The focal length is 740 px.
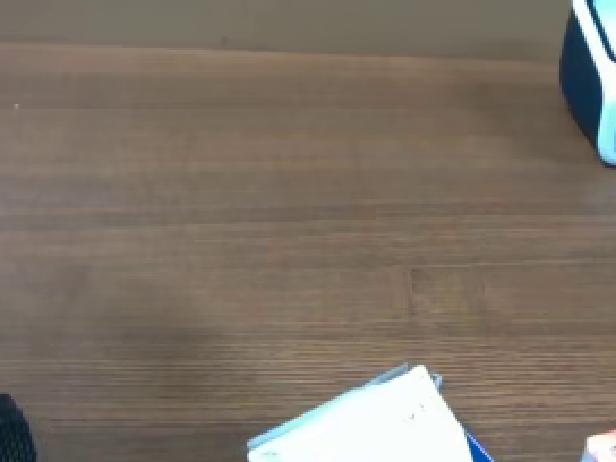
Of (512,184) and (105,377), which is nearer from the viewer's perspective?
(105,377)

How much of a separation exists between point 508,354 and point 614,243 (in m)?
0.119

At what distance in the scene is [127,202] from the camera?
440 millimetres

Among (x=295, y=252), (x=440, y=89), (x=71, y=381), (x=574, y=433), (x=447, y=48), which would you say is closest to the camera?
(x=574, y=433)

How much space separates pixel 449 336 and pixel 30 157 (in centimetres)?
28.5

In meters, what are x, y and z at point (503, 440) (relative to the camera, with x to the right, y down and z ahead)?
(0.081, 0.087, 0.303)

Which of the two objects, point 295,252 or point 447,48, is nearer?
point 295,252

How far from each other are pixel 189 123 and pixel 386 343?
0.787 feet

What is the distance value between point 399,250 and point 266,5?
281mm

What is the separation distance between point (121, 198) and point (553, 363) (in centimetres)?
25.8

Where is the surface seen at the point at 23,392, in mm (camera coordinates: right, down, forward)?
(-115, 66, 327)

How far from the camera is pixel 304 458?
0.263m

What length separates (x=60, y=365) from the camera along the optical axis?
340mm

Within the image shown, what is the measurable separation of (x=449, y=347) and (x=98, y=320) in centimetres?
16.4

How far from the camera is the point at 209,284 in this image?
382mm

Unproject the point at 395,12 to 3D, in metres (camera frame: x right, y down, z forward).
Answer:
(0.072, -0.180, 0.593)

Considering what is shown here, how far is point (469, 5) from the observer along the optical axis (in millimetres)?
587

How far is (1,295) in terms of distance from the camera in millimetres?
376

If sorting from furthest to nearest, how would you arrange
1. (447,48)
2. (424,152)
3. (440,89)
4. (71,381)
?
(447,48) > (440,89) > (424,152) > (71,381)

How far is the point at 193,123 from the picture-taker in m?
0.515

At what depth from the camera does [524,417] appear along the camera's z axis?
12.27 inches

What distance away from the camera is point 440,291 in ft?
1.240

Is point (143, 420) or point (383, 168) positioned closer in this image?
point (143, 420)
